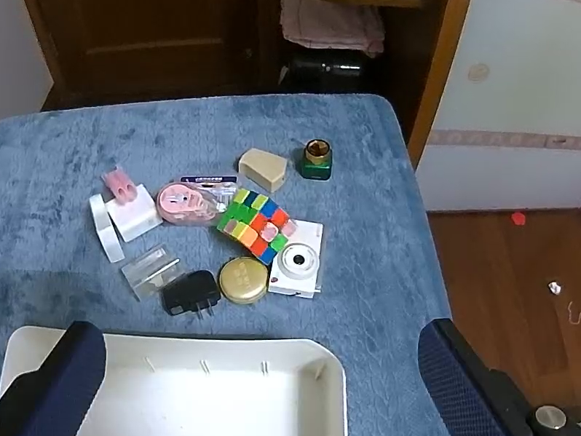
If this photo were printed and then turned round through a half circle, which side would the black plug adapter be on, left or right?

Right.

Splitting the image down the middle, would the right piece hold less or more of the black plug adapter than the left piece?

Less.

